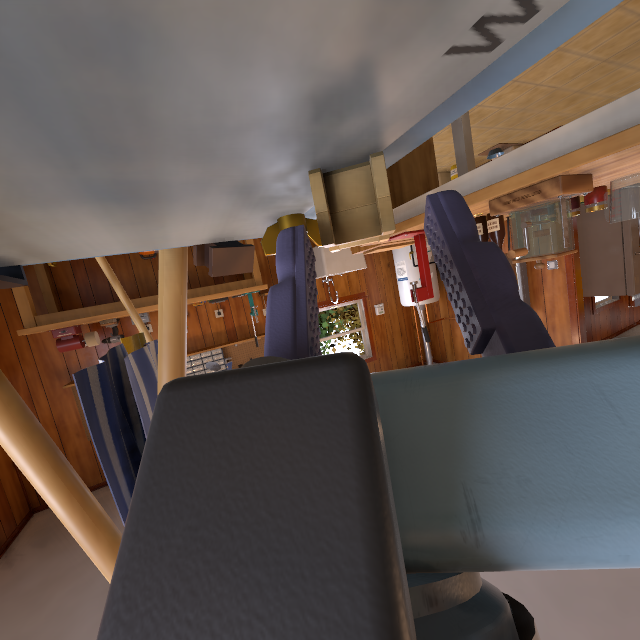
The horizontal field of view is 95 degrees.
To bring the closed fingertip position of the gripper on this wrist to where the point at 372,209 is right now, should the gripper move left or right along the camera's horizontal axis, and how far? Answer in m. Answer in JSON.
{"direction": "right", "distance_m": 0.025}

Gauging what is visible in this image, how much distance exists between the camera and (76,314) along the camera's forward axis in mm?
2290

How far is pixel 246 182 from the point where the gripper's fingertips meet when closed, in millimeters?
34

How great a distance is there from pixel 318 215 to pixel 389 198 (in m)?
0.028

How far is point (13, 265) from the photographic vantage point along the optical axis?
0.168 m

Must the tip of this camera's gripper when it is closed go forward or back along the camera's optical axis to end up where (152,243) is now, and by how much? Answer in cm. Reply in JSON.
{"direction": "forward", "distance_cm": 6.7}

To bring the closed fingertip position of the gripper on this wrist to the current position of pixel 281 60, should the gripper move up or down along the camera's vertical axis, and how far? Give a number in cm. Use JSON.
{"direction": "up", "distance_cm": 2.0}

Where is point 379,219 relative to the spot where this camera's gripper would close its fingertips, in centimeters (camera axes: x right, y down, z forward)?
(2.8, -0.9, 0.4)

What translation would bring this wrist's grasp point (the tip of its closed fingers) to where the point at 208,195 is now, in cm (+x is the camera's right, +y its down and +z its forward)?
(-4.3, -2.0, 0.6)

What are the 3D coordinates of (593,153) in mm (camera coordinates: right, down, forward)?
(628, -383, 667)

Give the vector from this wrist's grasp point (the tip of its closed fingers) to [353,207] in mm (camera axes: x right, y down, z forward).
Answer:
(17, -15, 6)

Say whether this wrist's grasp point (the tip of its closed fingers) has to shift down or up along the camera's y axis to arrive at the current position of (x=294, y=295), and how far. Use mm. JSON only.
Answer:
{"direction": "down", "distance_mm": 24}

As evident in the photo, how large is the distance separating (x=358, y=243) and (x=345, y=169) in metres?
0.034

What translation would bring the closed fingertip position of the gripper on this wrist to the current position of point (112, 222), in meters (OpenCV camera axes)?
(-0.090, -0.012, 0.016)

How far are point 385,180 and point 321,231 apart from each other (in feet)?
0.101

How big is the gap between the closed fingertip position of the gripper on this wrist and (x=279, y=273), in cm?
2.4

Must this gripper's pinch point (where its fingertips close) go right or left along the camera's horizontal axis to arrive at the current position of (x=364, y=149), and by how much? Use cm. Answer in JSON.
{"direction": "right", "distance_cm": 2.0}

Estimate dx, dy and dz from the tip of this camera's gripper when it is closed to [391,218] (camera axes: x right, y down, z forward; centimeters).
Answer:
(3.1, -0.7, -0.2)

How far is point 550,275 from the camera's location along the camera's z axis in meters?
2.862

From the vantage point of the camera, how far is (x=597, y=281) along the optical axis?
3137mm
